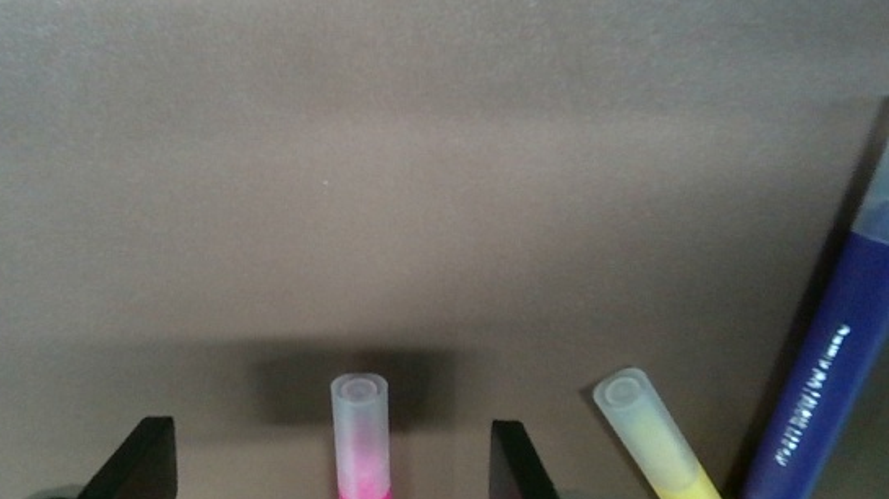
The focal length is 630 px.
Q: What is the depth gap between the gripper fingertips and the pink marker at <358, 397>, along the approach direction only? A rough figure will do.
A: 1 cm
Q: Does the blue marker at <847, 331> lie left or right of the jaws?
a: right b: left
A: a
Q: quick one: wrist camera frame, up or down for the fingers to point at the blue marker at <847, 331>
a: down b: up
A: b
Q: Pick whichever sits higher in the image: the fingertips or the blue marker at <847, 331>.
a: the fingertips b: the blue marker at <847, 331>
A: b
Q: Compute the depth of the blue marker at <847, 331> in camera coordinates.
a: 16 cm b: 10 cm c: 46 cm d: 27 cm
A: a
